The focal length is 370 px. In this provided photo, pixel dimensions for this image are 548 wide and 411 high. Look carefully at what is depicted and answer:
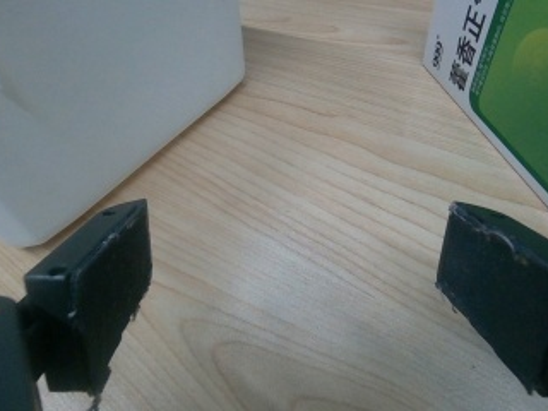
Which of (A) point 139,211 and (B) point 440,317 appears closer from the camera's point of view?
(A) point 139,211

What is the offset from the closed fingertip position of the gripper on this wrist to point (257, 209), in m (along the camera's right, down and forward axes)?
(-0.011, -0.005, 0.047)

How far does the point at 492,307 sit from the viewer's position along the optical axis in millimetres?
79

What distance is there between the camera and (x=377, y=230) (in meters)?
0.148

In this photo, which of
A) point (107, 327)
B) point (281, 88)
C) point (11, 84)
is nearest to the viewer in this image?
point (107, 327)

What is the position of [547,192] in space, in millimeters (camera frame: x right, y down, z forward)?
(105, -5, 147)

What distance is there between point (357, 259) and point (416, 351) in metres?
0.037

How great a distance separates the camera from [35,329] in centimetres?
5.9

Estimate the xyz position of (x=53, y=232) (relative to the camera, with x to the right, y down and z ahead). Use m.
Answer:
(-0.089, 0.011, 0.147)

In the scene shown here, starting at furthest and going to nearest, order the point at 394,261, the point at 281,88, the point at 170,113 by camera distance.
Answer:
the point at 281,88, the point at 170,113, the point at 394,261

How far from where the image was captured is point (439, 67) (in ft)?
0.682

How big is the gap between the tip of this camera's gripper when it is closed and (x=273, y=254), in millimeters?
34

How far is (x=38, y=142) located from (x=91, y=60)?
0.035 m

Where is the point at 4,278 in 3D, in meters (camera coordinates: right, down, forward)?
(-0.108, 0.029, 0.144)

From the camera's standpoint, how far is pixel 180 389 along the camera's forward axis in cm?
11.2

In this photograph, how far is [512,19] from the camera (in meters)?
0.148

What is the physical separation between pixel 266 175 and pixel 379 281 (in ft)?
0.230

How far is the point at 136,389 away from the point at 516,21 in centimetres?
19.0

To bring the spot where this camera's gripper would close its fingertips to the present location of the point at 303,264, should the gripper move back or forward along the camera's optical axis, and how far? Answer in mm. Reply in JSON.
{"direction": "forward", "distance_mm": 27}

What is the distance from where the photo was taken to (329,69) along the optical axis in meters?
0.232

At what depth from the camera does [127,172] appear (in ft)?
0.550

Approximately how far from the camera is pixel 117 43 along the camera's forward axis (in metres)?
0.136

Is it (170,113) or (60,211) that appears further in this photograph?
(170,113)

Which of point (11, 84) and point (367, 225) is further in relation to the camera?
point (367, 225)

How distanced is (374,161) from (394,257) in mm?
53

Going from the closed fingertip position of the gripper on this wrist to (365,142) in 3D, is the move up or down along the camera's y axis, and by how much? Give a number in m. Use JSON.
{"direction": "up", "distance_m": 0.037}

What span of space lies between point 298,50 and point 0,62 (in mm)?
186
